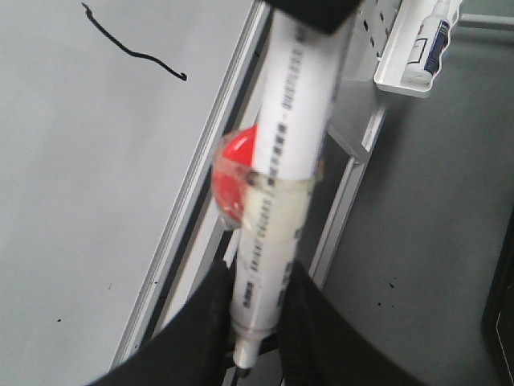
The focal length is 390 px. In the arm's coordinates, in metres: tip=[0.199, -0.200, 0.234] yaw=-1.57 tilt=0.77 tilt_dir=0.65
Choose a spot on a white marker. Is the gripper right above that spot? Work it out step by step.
White marker: at (303, 56)
Where the gripper would land: (453, 279)
Error right in the image ≈ 0.035 m (as if seen from straight overhead; perspective puts the point's pixel left of the landing spot)
Error up in the image ≈ 0.041 m
Image right, in the arm's axes = (cos(yaw), sin(yaw)) = (cos(-1.57), sin(-1.57)) = (0.001, -1.000)
Image up, in the arm's axes = (-sin(yaw), cos(yaw)) = (1.000, 0.001)
Move = error right × image right + error up × image up = 0.035 × (0.001, -1.000) + 0.041 × (1.000, 0.001) = (0.041, -0.035) m
Target = tip + move = (0.199, -0.200) + (0.041, -0.035) = (0.240, -0.235) m
Length of the move = √(0.041² + (-0.035)²) = 0.054 m
Lined up (within 0.02 m)? 0.054 ≥ 0.02, so no
